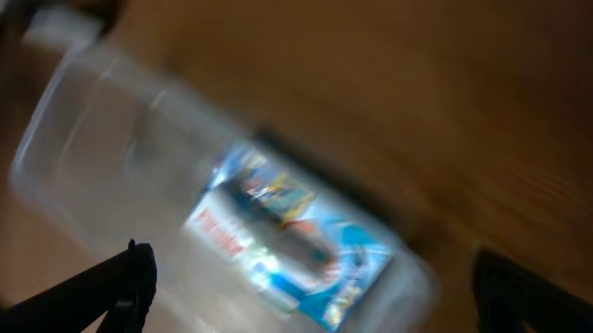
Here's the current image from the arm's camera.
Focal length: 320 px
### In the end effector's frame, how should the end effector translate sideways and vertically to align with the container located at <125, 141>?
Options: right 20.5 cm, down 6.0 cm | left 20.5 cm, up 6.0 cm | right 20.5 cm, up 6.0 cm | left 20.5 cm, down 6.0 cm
left 20.5 cm, down 6.0 cm

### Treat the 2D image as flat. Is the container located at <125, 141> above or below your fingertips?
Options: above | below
above

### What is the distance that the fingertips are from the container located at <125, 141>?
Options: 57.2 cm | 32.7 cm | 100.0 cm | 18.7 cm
32.7 cm

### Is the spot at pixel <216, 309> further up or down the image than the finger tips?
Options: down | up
down

